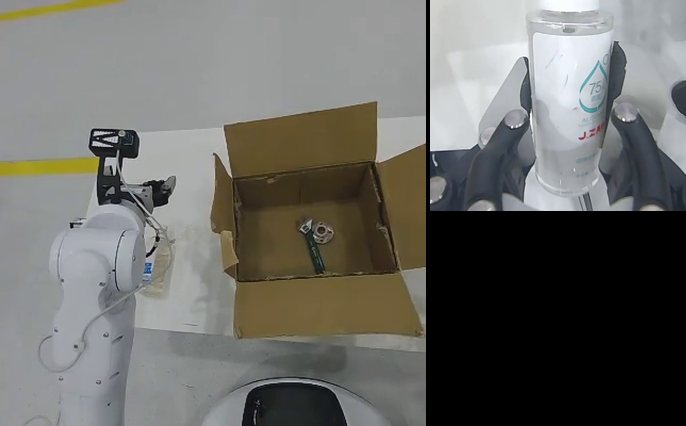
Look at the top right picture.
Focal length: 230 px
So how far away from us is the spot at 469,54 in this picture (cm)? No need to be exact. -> Around 25 cm
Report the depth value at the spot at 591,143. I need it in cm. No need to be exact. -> Around 12 cm
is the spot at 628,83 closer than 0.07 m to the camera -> No
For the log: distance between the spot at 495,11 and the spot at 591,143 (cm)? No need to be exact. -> Around 18 cm
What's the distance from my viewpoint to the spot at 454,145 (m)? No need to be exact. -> Around 0.29 m
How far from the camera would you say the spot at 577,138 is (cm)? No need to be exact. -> Around 12 cm
